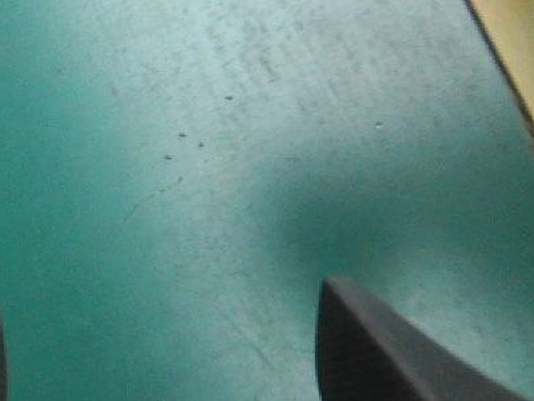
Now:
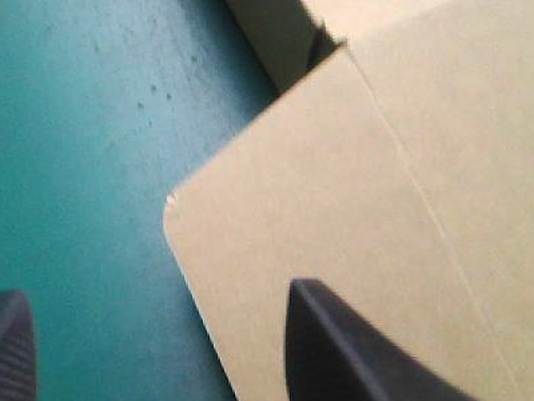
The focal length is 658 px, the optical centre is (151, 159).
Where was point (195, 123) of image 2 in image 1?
[234, 178]
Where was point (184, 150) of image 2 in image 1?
[222, 211]
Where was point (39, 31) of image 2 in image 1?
[51, 76]
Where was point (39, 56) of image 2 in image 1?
[50, 105]
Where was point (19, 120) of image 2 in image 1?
[26, 180]
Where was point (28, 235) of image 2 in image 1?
[35, 320]
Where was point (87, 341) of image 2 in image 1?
out of view
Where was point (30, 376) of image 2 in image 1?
on the gripper
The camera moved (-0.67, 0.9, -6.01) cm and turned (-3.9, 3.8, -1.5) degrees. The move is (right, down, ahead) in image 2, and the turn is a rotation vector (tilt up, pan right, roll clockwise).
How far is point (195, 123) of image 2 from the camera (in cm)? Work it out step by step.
Same point in image 1: (234, 178)
Lens distortion: small
Without the rotation = (234, 178) rotated by (3.9, -3.8, 1.5) degrees = (190, 135)
Parallax in y = 135 − 123 = 12 px
Pixels from centre = 135 − 159 = -24 px
Depth = (focal length × move down − pixels from centre × move ahead) / parallax = (658 × 0.9 − (-24) × (-6.01)) / 12 = (592.2 − 144.24) / 12 = 447.96 / 12 = 37.3 cm
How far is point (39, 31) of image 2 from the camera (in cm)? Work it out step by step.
Same point in image 1: (51, 76)
Lens distortion: small
Without the rotation = (51, 76) rotated by (3.9, -3.8, 1.5) degrees = (7, 25)
Parallax in x = 7 − 39 = -32 px
Pixels from centre = 7 − 151 = -144 px
Depth = (focal length × move right − pixels from centre × move ahead) / parallax = (658 × (-0.67) − (-144) × (-6.01)) / (-32) = (-440.86 − 865.44) / (-32) = -1306.3 / (-32) = 40.8 cm
